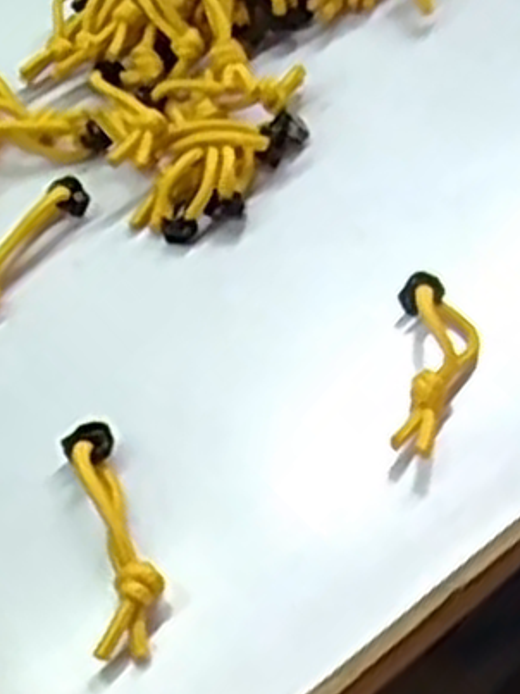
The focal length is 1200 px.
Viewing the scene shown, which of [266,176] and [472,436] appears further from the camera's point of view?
[266,176]

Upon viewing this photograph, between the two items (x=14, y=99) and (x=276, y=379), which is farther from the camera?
(x=14, y=99)

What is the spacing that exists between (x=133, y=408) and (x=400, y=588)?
0.280 ft

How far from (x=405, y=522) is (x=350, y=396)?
0.137 feet

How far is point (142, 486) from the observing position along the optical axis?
0.316 meters

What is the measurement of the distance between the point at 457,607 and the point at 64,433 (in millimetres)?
109

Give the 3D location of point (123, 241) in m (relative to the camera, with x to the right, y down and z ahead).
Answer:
(-0.042, -0.032, 0.364)

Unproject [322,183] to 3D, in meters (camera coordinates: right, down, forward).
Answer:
(0.020, -0.052, 0.379)

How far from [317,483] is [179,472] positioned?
0.036 metres

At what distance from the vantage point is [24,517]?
1.030ft

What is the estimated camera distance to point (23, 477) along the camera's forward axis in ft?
1.052

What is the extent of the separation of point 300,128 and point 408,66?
0.052 meters

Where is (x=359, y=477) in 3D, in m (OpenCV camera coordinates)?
(0.026, 0.033, 0.317)

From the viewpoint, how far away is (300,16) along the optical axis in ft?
1.351

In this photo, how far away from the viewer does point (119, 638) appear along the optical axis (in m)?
0.288

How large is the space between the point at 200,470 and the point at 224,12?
6.42 inches

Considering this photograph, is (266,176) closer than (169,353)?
No

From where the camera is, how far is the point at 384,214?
0.375 m

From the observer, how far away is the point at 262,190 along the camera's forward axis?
0.375 meters

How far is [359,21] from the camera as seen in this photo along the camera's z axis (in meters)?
0.422

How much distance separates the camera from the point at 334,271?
0.362 metres
